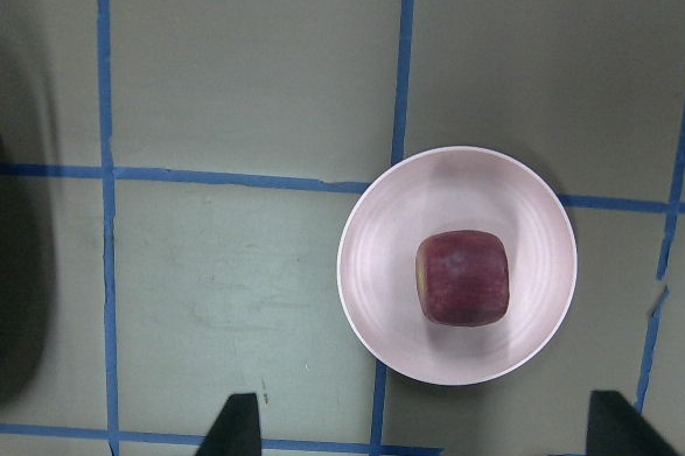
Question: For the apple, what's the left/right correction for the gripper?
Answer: Probably 1.5 inches to the right.

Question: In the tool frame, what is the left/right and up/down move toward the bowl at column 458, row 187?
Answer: Shift 1.7 inches to the right and 1.8 inches up.

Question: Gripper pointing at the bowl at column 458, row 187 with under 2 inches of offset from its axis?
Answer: No

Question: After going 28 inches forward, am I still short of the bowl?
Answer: No

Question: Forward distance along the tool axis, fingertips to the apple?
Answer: About 9.3 inches.

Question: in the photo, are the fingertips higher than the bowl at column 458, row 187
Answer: No.

